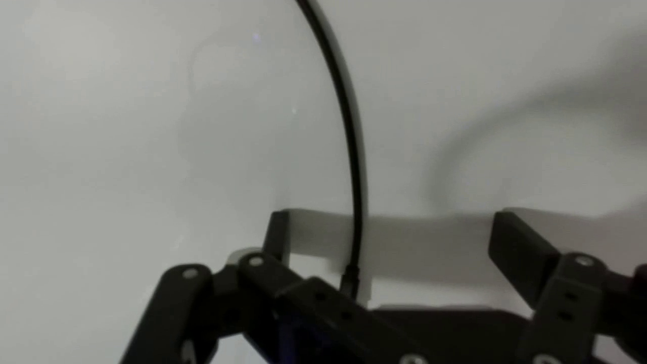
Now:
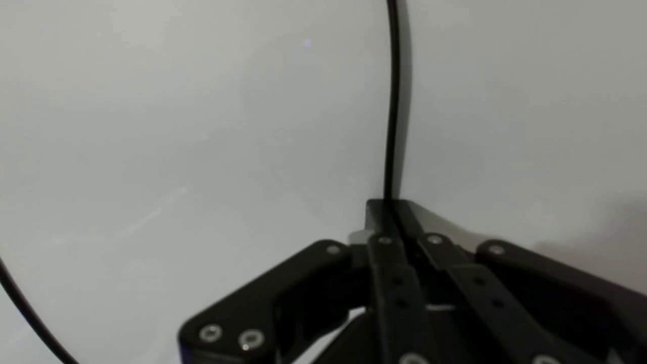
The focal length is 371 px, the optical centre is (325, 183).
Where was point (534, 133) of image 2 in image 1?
[458, 50]
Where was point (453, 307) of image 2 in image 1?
on the gripper
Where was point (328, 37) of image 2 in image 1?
[198, 31]
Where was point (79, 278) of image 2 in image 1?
out of view
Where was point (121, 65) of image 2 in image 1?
[2, 143]
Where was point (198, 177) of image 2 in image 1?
[134, 227]
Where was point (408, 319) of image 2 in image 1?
on the gripper
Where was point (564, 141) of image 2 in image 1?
[494, 46]
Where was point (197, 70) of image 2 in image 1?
[80, 118]
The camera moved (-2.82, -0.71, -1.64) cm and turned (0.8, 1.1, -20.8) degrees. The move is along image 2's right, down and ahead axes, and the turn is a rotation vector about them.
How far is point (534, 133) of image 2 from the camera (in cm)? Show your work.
In image 1: (458, 50)
Lens distortion: small
Without the rotation = (458, 50) rotated by (-0.8, -1.1, 20.8) degrees = (487, 111)
Shift in x = 487 - 534 = -47 px
Pixels from centre = 487 - 325 = 162 px
Depth = (focal length × move right - pixels from centre × move ahead) / shift = (371 × (-2.82) - 162 × (-1.64)) / (-47) = (-1046.22 - (-265.68)) / (-47) = -780.54 / (-47) = 16.6 cm
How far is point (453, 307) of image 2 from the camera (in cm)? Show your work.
In image 1: it moves with the camera, so can't triangulate
Estimated depth ≈ 9.8 cm
